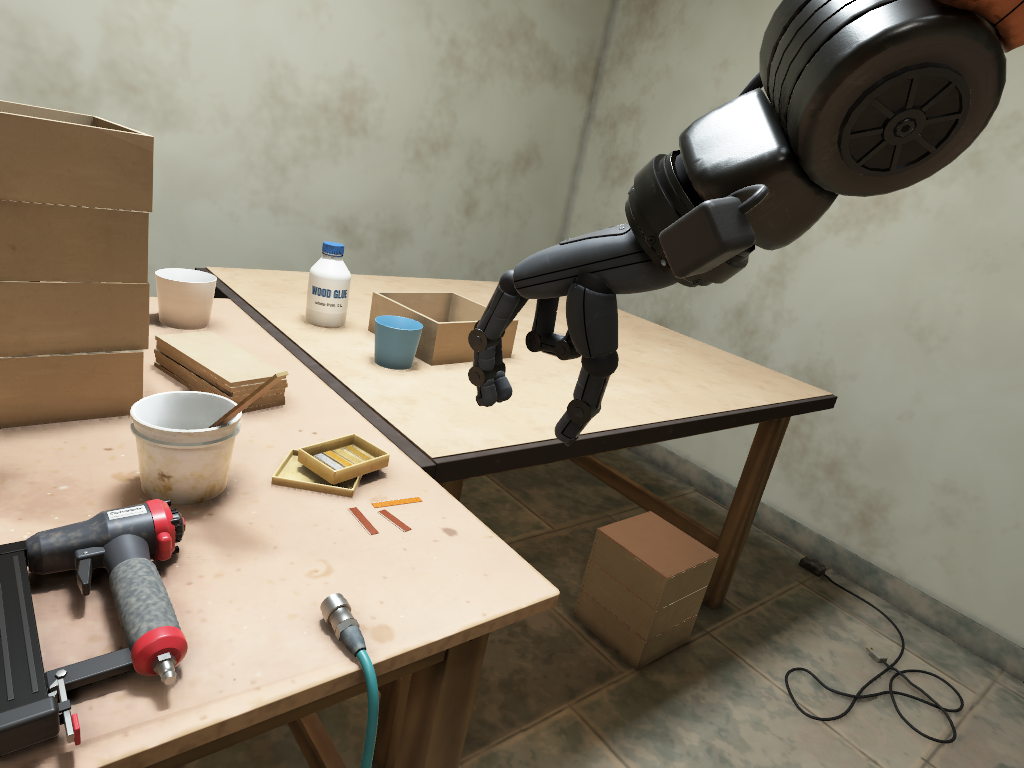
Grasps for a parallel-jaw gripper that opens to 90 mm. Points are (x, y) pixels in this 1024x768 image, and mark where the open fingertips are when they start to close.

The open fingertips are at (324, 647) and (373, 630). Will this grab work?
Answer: Yes

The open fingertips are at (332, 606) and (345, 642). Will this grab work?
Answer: No

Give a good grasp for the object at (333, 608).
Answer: [[330, 646], [368, 629]]

